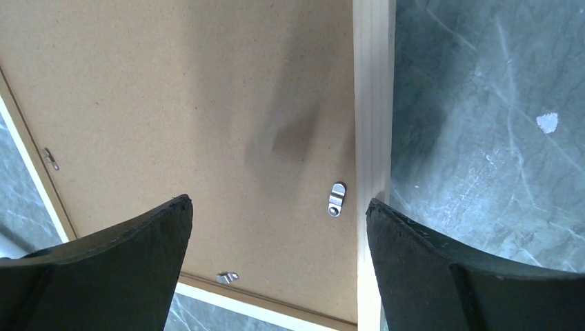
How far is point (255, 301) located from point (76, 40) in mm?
259

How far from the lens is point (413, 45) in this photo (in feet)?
0.50

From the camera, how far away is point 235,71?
188 mm

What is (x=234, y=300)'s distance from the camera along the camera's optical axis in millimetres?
265

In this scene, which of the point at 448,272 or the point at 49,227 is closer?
the point at 448,272

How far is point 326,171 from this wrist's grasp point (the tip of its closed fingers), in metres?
0.05

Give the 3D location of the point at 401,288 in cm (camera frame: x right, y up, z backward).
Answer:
(3.8, -4.2, -10.1)

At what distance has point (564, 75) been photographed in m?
0.13

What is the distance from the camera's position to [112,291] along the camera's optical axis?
0.08 m

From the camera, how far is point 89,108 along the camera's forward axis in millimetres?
256

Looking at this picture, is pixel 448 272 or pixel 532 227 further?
pixel 532 227

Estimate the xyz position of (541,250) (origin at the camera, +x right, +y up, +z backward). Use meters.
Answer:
(0.138, -0.046, -0.163)

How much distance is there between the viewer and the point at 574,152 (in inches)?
5.59

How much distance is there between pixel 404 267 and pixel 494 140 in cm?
9.9

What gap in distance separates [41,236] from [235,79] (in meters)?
0.38

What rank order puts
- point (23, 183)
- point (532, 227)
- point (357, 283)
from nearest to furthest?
point (532, 227) → point (357, 283) → point (23, 183)

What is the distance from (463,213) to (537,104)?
6.7cm

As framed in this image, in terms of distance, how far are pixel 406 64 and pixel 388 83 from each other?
16 mm

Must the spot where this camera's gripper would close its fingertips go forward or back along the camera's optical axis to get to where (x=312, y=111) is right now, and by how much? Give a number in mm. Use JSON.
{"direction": "forward", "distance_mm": 29}

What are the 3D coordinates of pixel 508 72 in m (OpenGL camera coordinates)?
(0.104, 0.046, -0.141)

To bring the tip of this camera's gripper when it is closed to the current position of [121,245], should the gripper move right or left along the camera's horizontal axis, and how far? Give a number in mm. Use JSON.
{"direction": "left", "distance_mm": 44}

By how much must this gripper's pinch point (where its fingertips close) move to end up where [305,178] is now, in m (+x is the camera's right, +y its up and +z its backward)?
(0.015, 0.010, -0.048)

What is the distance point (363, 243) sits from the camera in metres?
0.19

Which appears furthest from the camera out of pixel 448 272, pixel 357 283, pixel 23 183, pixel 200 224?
pixel 23 183

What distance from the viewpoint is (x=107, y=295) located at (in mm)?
81

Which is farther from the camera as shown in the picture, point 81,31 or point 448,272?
point 81,31

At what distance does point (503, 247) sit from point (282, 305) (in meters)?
0.17
